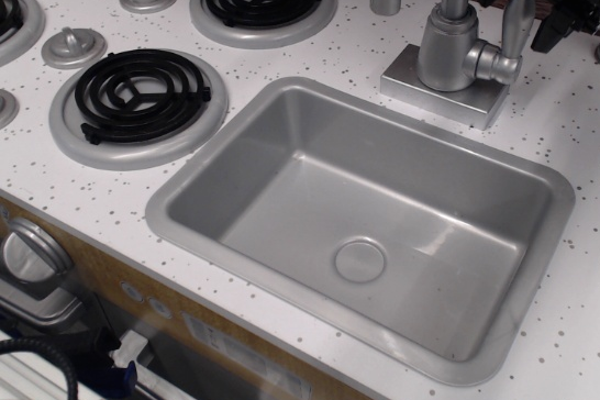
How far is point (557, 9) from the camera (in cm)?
40.5
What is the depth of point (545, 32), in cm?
42.5
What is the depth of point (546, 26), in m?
0.421
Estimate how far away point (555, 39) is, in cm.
42.2
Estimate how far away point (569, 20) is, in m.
0.402
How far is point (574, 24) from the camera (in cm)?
41.3
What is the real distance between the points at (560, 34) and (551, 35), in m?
0.009
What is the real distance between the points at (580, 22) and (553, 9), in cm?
1.9
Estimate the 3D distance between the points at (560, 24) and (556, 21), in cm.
0.3
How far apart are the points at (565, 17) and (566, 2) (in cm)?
0.9
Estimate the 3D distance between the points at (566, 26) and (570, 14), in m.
0.010
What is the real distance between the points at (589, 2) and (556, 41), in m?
0.033
